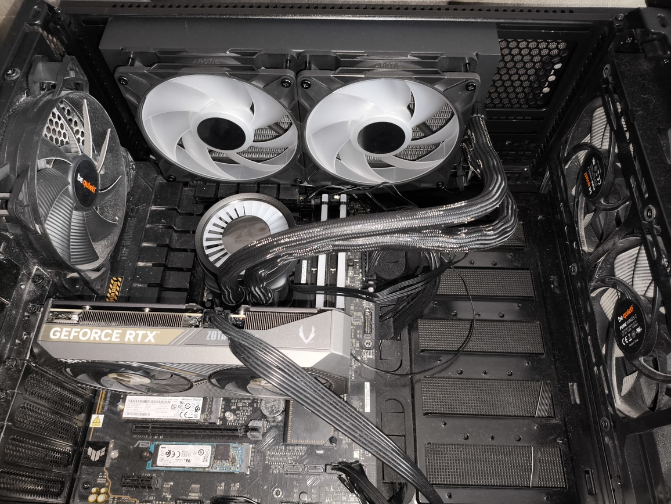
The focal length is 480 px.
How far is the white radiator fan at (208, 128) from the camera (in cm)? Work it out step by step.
Edges: (138, 117), (298, 138)
True span ≈ 14.4 cm
Span in the image = √((298 - 138)² + (138 - 117)²) = 161 px
Distance from the camera = focal length · true span / span in the image = 480 · 14.4 / 161 = 42.9 cm
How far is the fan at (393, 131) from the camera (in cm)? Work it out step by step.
Edges: (303, 131), (461, 131)
True span ≈ 13.9 cm
Span in the image = 461 - 303 = 158 px
Distance from the camera = focal length · true span / span in the image = 480 · 13.9 / 158 = 42.2 cm
